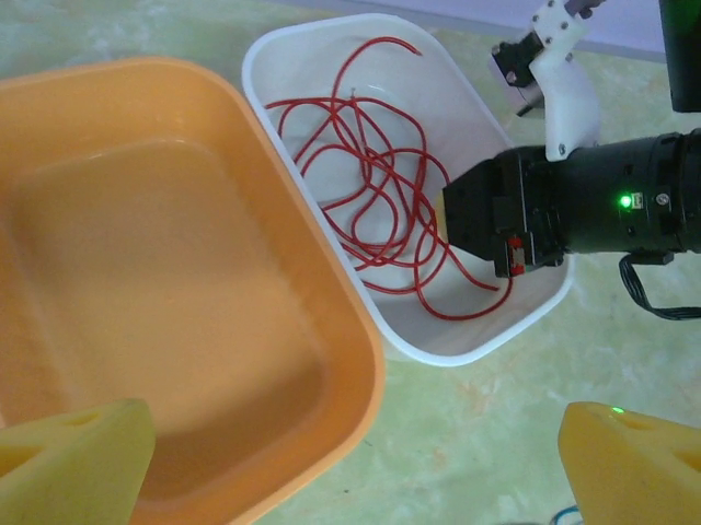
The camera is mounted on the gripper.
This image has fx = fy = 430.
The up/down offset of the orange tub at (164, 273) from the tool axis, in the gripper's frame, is 63 mm down.
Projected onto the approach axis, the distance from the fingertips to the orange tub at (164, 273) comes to 157 mm.
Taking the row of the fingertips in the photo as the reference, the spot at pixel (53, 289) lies above it.
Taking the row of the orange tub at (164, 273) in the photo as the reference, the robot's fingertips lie below it.
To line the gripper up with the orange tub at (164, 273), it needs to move 119 mm left.
